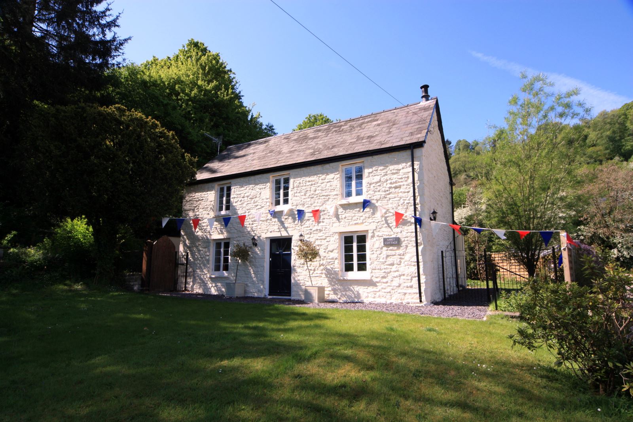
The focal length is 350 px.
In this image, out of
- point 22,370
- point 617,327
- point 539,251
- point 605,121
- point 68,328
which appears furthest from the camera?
point 605,121

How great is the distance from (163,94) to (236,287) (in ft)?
55.7

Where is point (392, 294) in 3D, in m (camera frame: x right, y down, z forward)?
(2.36, 2.59, 11.04)

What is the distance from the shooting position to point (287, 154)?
14.5m

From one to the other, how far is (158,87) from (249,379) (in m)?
24.9

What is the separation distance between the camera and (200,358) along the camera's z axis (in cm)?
495

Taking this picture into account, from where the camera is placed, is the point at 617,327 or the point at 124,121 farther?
the point at 124,121

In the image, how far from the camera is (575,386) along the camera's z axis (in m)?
3.99

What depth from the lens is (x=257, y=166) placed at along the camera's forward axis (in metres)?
14.7

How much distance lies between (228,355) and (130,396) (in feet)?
4.75

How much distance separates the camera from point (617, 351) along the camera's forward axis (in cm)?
352

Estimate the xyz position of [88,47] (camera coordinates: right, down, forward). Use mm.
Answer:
(-8358, -5998, 13008)

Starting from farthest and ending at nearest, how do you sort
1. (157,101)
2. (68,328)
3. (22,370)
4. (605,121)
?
1. (605,121)
2. (157,101)
3. (68,328)
4. (22,370)

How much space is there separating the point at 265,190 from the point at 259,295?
13.5ft

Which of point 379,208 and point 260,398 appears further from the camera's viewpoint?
point 379,208

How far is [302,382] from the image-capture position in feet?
13.5

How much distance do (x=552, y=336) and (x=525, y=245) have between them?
11.1 metres

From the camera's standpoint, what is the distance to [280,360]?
15.6ft

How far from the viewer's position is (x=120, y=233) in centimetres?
1444

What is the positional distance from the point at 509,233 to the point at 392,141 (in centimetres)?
637

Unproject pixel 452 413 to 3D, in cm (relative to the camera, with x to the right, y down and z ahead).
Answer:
(131, 197, 343)

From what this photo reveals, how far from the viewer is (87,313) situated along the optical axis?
8.21 metres
